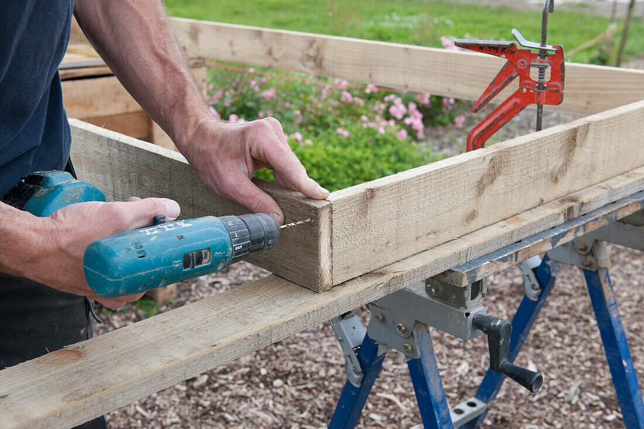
- From where the camera stands, is the red clamp or the flowering shrub at 336,122 closer?
A: the flowering shrub
B: the red clamp
- B
- From where the camera stands, is the wooden plank at 197,201 or the green bush at 355,156 closer?
A: the wooden plank
B: the green bush
- A
- So how far is the green bush at 355,156 from the wooden plank at 197,201?
A: 121 cm
B: 69 cm
C: 39 cm
- A
- Compute the norm of the vector from the flowering shrub at 336,122 to the red clamp at 526,81.
A: 371 cm
B: 172 cm
- B
- How far off is point 512,254 from whoever took this picture?
A: 116 cm
B: 34 cm
C: 19 cm
D: 63 cm
- A
- Point 355,281 is how far from the camera?
A: 107 cm
B: 170 cm
C: 67 cm
- A
